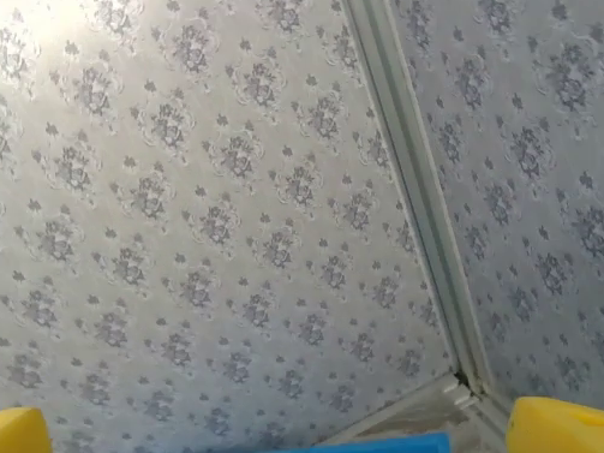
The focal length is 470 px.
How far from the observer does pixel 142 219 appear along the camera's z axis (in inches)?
21.52

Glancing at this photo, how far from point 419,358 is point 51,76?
0.613 m

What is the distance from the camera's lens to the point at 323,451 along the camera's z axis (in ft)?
1.670

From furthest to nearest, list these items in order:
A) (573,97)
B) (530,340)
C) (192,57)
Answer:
(530,340) > (192,57) > (573,97)

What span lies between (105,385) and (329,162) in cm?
40.3

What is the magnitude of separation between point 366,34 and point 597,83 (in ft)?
0.930

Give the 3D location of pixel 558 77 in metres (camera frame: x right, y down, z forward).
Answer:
(0.190, -0.110, 0.362)

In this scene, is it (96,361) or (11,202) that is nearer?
(11,202)

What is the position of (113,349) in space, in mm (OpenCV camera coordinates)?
(-237, 154, 570)

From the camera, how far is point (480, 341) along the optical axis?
0.680 meters

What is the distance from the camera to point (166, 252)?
56.4 cm

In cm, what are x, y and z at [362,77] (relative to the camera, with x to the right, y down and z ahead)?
(7.2, -18.1, 58.5)

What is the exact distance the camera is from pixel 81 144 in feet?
1.665

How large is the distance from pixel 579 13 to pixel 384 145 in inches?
11.91

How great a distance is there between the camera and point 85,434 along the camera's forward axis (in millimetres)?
582

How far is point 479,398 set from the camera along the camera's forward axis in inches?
26.29

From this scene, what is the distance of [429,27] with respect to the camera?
47.9 cm

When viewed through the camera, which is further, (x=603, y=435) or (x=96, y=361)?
(x=96, y=361)

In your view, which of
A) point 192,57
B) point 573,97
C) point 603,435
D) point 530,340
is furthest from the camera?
point 530,340

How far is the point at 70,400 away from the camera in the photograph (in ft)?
1.861

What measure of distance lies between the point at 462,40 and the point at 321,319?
38.0cm

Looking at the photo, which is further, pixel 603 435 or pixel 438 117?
pixel 438 117

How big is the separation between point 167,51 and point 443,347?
563mm
